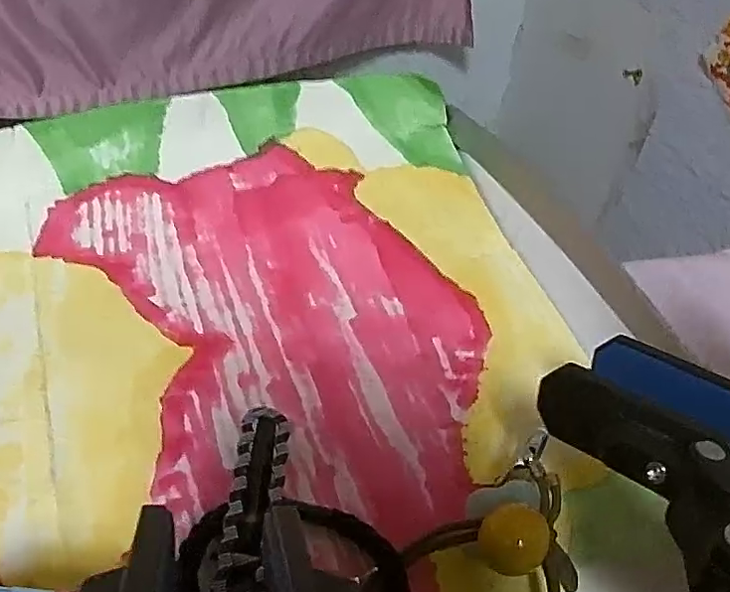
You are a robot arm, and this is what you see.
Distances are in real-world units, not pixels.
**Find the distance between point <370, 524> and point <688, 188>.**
Approximately 43 in.

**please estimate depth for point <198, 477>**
Approximately 6 in.

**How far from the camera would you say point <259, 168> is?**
Approximately 9 in.

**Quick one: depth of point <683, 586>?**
Approximately 6 in.

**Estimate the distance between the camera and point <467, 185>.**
Approximately 10 in.

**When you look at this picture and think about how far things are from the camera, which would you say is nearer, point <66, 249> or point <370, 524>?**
Point <370, 524>.

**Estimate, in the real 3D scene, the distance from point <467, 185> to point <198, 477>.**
Approximately 7 in.

